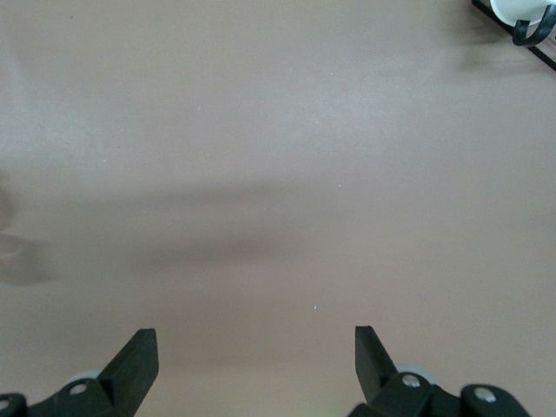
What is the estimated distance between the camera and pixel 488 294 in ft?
1.970

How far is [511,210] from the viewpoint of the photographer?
1.867ft

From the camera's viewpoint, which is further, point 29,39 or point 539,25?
point 29,39

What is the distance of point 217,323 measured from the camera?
2.078ft

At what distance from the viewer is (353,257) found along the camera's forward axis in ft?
1.959

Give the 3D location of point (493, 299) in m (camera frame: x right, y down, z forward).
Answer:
(0.386, 0.162, 0.602)

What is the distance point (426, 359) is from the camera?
2.070 ft

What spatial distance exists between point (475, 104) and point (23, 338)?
93.0 cm

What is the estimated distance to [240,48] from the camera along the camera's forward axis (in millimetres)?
535

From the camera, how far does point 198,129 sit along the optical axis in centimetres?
56.4

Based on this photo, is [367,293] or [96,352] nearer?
[367,293]

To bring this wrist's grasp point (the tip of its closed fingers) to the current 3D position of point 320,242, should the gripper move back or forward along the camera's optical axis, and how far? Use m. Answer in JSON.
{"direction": "forward", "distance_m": 0.430}

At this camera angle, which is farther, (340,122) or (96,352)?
(96,352)

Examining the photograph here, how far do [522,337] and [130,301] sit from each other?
73.2 centimetres

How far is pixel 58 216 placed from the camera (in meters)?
0.604

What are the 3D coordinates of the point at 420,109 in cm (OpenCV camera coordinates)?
(22.7, -16.4, 54.2)

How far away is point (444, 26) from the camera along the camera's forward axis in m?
0.516

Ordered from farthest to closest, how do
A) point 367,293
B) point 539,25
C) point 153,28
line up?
point 367,293
point 153,28
point 539,25

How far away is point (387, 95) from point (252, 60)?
0.739 ft

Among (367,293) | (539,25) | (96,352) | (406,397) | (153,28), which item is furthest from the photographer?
(96,352)

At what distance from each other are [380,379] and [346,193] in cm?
47.6

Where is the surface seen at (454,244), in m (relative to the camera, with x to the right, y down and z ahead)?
(0.305, 0.061, 0.585)

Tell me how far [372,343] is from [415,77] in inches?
20.28

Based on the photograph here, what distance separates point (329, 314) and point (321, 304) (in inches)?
0.99

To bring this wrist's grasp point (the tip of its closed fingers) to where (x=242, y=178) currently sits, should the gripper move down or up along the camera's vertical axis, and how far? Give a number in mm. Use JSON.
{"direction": "up", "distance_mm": 113}

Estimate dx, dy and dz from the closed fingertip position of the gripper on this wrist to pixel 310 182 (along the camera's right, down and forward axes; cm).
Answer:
(6.2, -10.6, 41.0)

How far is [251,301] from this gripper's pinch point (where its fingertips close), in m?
0.472
